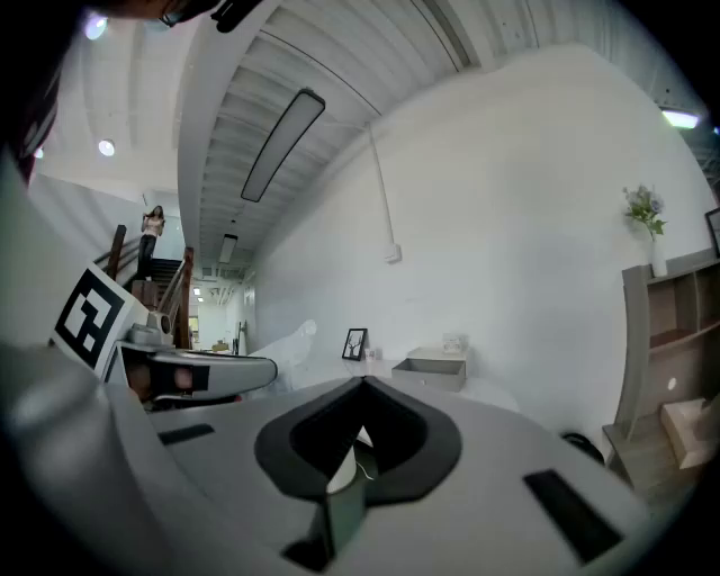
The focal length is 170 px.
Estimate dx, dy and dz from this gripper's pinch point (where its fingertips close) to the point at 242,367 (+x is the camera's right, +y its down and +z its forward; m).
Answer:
(-0.093, 0.011, 0.011)

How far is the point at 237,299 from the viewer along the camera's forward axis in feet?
14.86

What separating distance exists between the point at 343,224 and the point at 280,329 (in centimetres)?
150.3

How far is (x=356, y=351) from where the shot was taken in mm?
961

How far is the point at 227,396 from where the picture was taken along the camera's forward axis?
10.3cm

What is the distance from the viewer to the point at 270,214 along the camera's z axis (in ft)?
7.41

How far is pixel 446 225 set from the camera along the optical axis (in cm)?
71.0

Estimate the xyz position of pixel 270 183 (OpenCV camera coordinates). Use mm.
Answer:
(-1087, -1268, 1677)

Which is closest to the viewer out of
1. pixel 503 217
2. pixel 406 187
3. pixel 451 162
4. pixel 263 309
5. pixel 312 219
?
pixel 503 217

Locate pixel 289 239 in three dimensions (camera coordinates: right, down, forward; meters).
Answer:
(-0.888, -0.633, 1.940)

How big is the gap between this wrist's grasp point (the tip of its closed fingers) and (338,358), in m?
1.13

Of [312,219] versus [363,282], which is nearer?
[363,282]

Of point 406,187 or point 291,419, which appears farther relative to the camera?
point 406,187

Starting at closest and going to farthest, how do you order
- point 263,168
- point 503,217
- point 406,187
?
point 503,217 → point 406,187 → point 263,168

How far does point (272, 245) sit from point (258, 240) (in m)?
0.90

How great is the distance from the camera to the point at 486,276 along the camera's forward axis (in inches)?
23.26

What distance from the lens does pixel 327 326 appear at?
1.28m

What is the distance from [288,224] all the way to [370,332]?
6.022 ft

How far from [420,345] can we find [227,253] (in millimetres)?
3340

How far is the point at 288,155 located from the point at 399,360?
79.64 inches

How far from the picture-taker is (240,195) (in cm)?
170.9

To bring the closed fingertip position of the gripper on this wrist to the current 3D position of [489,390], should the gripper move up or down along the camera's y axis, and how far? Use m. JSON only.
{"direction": "down", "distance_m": 0.262}

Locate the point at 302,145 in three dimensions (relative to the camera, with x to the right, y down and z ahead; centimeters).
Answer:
(-57.2, -138.1, 127.6)

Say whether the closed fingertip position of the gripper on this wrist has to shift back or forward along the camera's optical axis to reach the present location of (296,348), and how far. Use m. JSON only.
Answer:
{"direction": "forward", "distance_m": 0.061}

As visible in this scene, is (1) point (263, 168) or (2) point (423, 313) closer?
(2) point (423, 313)

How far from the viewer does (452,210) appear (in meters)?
0.69

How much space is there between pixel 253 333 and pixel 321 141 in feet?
11.05
